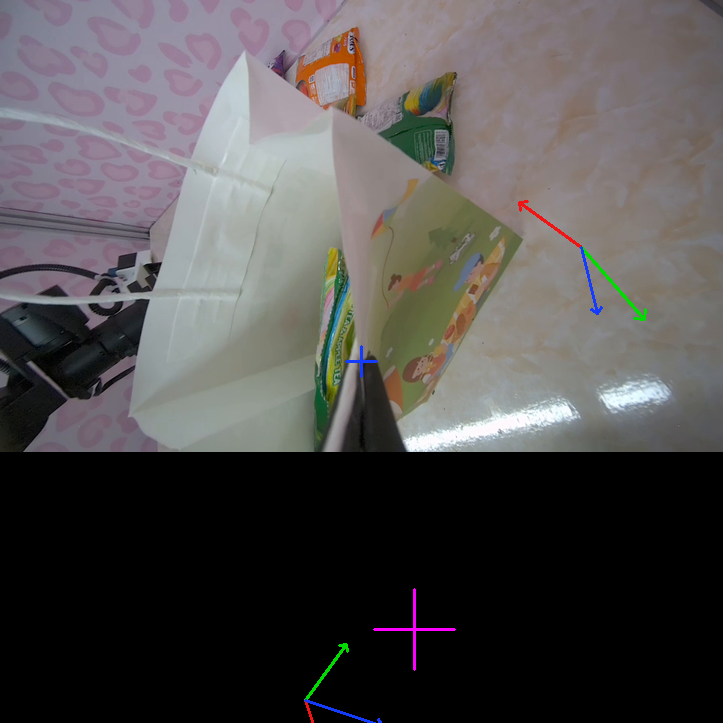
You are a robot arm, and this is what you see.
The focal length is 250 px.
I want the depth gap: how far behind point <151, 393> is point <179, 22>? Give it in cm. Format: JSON {"result_cm": 28.5}
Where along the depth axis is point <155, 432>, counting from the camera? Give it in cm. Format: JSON {"result_cm": 14.9}
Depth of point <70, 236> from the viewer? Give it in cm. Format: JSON {"result_cm": 71.5}
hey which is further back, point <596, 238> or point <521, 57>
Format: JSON {"result": "point <521, 57>"}
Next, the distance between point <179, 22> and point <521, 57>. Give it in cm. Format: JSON {"result_cm": 55.7}
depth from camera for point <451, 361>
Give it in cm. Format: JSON {"result_cm": 29.6}
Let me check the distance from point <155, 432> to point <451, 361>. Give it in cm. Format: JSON {"result_cm": 27.5}
